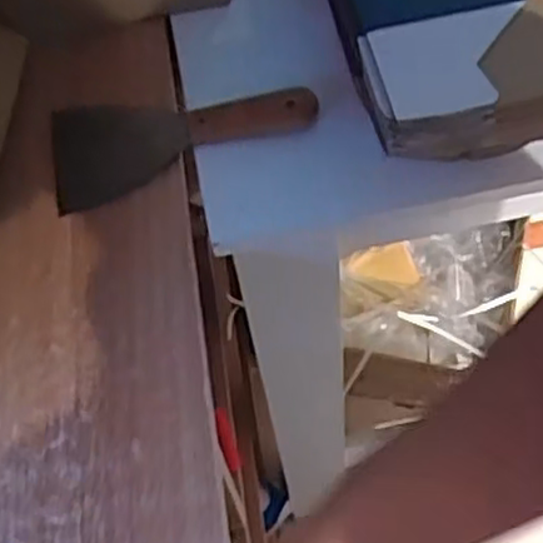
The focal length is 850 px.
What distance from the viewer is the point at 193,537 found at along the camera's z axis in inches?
18.35

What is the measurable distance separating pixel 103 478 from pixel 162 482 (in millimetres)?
39

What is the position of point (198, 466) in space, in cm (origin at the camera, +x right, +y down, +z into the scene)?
(-4.2, 11.1, 48.6)

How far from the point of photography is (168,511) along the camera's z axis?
0.48 m

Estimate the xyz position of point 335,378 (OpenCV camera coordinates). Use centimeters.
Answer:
(7.8, 12.9, 102.0)

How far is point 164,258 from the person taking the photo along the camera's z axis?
0.58 meters

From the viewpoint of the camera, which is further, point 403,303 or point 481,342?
point 403,303

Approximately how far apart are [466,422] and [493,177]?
0.28 m

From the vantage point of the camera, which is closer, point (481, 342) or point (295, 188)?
point (295, 188)

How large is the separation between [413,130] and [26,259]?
269 millimetres

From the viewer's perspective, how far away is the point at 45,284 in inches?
22.26

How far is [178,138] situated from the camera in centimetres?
61.4

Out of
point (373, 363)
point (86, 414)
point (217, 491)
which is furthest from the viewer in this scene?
point (373, 363)

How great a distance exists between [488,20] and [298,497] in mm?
792

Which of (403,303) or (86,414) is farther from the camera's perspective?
(403,303)

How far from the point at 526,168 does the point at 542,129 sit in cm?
4.8

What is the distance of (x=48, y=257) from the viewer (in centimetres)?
57.5

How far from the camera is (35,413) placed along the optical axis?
52.7 centimetres

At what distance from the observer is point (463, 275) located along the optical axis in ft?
3.66

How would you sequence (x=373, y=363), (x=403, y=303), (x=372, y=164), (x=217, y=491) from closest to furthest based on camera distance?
1. (x=217, y=491)
2. (x=372, y=164)
3. (x=373, y=363)
4. (x=403, y=303)

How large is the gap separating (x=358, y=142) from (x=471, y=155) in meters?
0.08

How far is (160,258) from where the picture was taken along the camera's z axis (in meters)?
0.58

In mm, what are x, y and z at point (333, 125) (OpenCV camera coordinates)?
(44, -102, 599)
